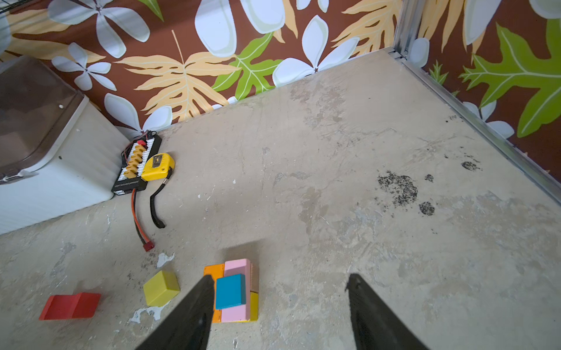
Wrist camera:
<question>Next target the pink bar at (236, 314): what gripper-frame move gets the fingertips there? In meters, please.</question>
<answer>0.046 meters to the left / 0.142 meters down / 0.069 meters forward</answer>
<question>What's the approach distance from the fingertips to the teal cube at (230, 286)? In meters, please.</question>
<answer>0.084 meters</answer>
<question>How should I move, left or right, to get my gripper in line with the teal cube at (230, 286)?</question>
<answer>left</answer>
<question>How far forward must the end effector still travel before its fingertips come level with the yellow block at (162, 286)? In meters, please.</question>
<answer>0.116 meters</answer>
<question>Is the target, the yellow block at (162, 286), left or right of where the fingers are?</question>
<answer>left</answer>
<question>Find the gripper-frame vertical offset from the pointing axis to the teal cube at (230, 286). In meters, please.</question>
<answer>0.117 meters down</answer>
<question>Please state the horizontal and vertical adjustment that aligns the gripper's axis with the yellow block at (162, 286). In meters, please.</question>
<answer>0.158 meters to the left / 0.162 meters down</answer>
